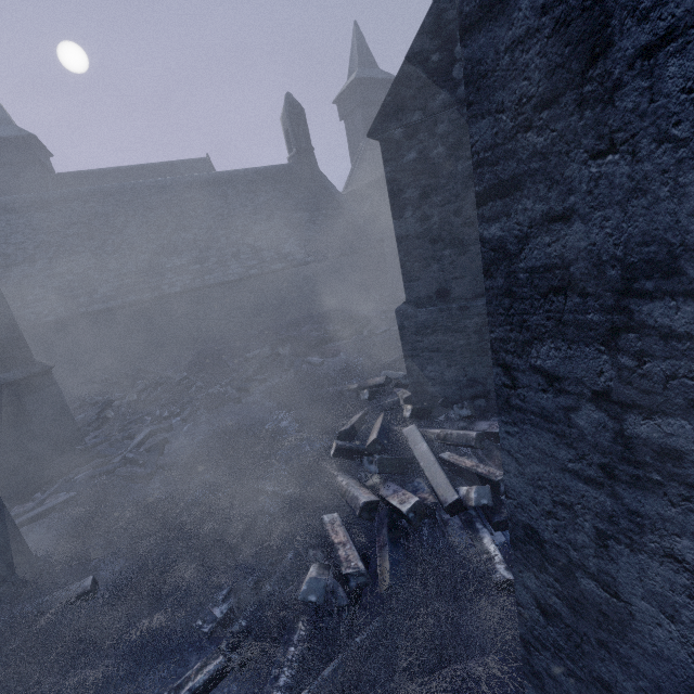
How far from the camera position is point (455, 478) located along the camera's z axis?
15.3ft

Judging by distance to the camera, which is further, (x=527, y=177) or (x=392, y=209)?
(x=392, y=209)

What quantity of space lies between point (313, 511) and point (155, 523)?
2306mm

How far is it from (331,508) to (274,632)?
1506 millimetres

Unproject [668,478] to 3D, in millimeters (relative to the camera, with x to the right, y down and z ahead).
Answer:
(1089, 446, 1175)

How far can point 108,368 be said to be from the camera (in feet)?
50.6

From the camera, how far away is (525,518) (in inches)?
73.6

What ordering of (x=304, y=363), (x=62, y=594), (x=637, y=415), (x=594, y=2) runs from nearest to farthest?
(x=594, y=2), (x=637, y=415), (x=62, y=594), (x=304, y=363)

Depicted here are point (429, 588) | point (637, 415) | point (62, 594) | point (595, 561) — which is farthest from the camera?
point (62, 594)

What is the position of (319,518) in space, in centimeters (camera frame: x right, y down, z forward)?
(-36, 223, 451)

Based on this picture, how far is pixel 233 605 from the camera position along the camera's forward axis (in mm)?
3584

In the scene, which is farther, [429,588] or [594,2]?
[429,588]

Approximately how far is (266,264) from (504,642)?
17.3 meters

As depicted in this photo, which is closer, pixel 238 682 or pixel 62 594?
pixel 238 682

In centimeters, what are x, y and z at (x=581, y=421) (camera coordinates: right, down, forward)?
(94, 30, 140)

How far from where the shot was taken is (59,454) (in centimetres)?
703

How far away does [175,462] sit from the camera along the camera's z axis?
6570 millimetres

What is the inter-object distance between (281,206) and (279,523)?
19.6 metres

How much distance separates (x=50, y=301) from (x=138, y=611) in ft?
51.9

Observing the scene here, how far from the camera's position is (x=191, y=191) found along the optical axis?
66.4 feet

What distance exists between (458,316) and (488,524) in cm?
276

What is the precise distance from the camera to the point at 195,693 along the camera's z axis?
9.71ft

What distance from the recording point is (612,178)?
3.46ft
